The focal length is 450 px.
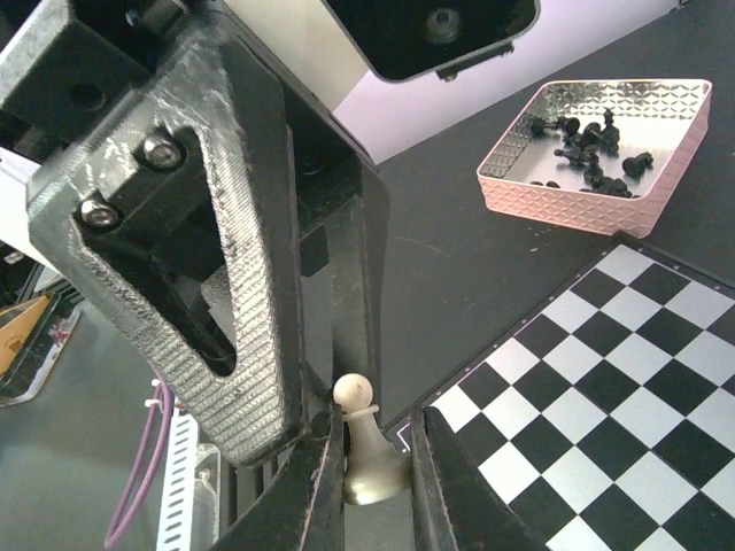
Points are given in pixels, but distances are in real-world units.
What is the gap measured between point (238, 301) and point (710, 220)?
0.453 meters

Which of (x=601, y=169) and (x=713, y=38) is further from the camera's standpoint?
(x=713, y=38)

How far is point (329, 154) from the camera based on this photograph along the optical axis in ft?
0.410

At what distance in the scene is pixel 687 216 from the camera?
0.401 meters

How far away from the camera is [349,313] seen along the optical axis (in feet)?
0.352

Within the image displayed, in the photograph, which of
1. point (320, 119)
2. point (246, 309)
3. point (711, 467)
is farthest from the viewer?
point (711, 467)

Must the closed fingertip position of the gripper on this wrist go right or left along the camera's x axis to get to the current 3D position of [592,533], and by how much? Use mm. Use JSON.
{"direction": "right", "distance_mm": 139}

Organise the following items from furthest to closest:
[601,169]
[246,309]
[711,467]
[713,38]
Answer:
[713,38] > [601,169] > [711,467] > [246,309]

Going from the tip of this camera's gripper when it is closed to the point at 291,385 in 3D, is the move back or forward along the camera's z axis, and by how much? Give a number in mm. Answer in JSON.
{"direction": "back", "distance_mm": 18}

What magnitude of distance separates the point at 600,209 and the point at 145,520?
1.732ft

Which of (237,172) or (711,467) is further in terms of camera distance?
(711,467)

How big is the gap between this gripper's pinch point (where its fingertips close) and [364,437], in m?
0.007

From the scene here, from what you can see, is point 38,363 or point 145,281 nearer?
point 145,281

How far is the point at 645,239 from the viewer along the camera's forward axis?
40.5cm

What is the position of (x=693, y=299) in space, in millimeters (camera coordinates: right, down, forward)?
(252, 17, 339)

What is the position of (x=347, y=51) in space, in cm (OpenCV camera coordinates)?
(-0.4, -5.9, 11.7)

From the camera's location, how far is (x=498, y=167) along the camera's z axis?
1.693 ft

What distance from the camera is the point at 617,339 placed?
0.344 metres

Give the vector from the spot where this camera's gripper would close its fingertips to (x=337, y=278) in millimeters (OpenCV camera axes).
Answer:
(-9, -33, 18)

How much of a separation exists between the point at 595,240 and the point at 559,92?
216 millimetres

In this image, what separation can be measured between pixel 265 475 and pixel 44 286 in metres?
0.742

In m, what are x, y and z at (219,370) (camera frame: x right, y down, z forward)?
(-0.027, 0.017, 0.084)

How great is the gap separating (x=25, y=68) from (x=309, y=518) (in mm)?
100

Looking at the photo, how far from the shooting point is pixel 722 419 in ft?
0.931

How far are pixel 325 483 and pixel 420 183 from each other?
563 millimetres

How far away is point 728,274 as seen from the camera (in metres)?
0.354

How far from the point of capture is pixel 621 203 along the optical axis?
386mm
